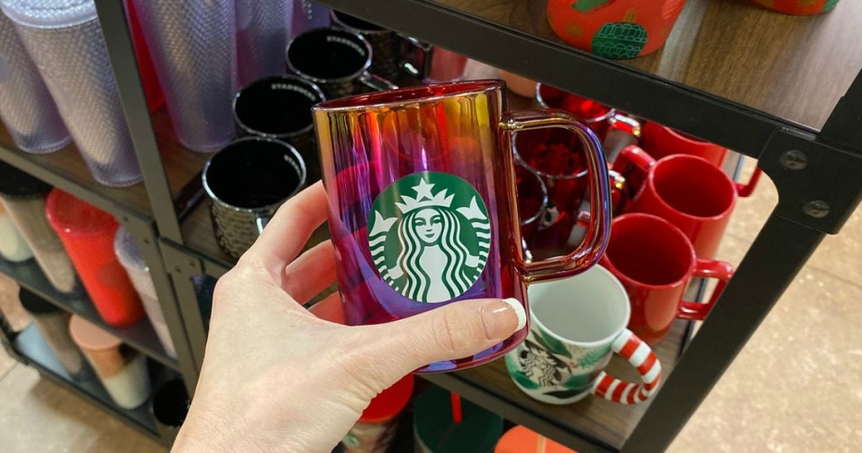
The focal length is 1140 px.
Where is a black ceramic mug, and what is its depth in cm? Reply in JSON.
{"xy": [250, 188], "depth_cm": 89.8}
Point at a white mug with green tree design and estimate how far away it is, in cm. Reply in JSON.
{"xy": [580, 343], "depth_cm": 75.4}
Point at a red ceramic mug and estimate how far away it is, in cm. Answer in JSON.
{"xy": [684, 194], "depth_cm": 89.9}
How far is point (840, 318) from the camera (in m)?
1.334
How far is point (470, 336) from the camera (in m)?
0.619
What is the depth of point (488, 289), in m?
0.644
